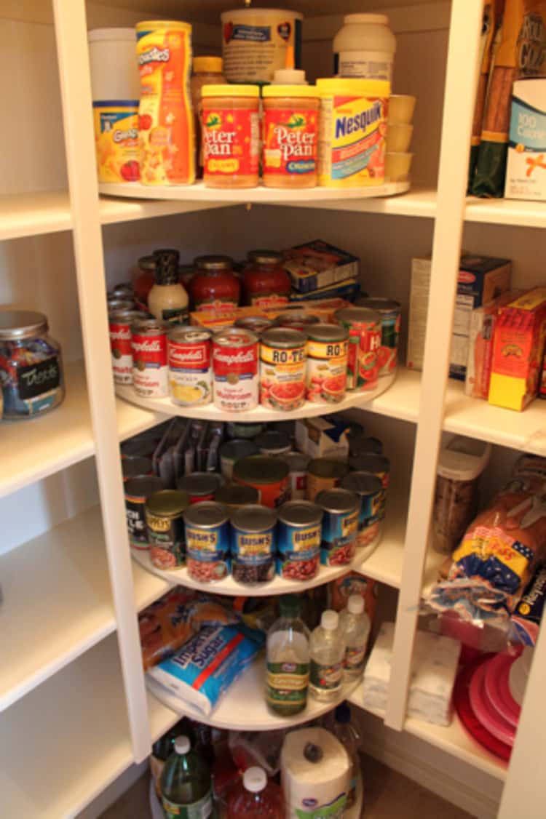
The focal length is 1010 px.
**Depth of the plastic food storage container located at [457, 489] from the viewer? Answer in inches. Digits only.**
61.6

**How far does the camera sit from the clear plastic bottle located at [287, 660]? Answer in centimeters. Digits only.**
164.0

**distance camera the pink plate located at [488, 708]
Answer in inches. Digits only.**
62.4

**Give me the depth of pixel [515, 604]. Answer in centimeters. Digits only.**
140.1

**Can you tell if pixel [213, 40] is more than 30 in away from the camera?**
Yes.

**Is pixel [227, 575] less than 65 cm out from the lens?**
No.

